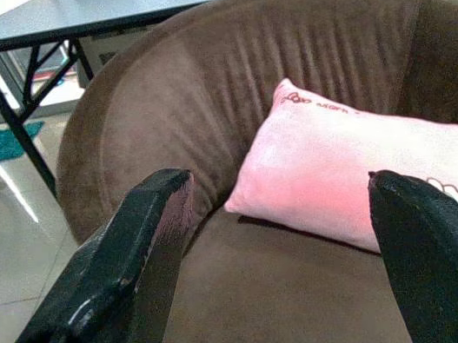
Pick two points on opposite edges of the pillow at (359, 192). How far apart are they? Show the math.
True size ≈ 21.6 cm
Endpoints: (348, 242), (378, 115)
Apparent size = √((378 - 348)² + (242 - 115)²) = 130 px
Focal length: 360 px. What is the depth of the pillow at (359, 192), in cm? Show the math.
Distance = focal length · true size / apparent size = 360 · 21.6 / 130 = 59.8 cm
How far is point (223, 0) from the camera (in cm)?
71.7
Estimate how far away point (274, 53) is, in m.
0.684
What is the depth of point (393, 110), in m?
0.684
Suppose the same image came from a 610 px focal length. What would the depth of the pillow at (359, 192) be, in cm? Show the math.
Distance = focal length · true size / apparent size = 610 · 21.6 / 130 = 101.4 cm
